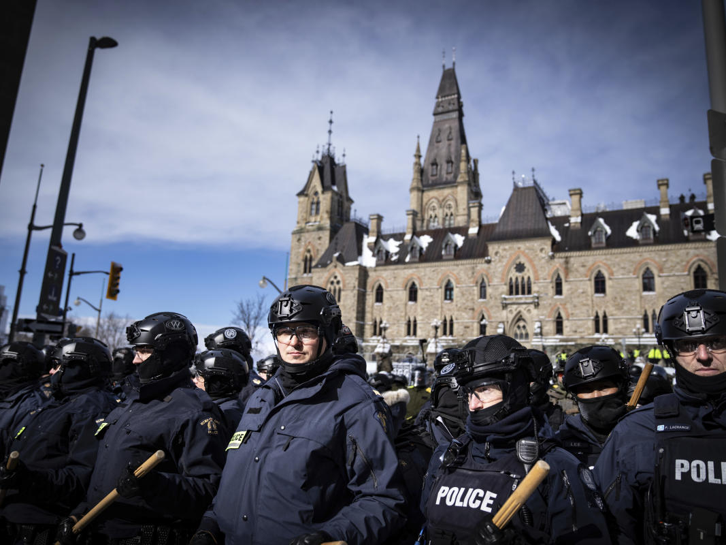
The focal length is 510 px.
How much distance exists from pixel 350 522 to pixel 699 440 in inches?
73.4

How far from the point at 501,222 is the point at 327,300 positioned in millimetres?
44702

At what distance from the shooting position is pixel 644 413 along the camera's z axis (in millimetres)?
3046

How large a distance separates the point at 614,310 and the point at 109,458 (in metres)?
42.1

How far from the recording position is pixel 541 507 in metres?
2.52

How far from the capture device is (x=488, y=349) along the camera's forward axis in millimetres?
2974

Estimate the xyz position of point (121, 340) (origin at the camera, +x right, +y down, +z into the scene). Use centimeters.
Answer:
(-2992, 837, 6291)

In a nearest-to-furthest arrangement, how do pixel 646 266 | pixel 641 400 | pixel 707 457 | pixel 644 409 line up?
1. pixel 707 457
2. pixel 644 409
3. pixel 641 400
4. pixel 646 266

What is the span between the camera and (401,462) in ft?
11.1

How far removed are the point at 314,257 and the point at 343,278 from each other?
6614mm

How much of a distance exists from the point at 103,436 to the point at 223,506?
1.52 m

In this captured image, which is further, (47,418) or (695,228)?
(695,228)

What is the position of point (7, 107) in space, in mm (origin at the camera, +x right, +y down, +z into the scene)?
(-9239, -4294, 13189)

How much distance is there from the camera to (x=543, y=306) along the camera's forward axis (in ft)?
138

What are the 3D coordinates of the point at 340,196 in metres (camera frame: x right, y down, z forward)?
(-2.69, -9.07, 60.86)

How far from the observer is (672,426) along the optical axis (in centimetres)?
279

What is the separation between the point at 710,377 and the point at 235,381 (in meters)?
4.14

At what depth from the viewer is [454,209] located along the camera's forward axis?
208 ft

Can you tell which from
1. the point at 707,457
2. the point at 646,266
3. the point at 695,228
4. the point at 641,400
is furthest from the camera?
the point at 646,266

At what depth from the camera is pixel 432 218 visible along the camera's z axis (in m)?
64.3

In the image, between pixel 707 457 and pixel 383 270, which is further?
pixel 383 270

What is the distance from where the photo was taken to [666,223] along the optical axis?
134 feet

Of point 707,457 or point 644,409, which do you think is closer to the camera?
point 707,457
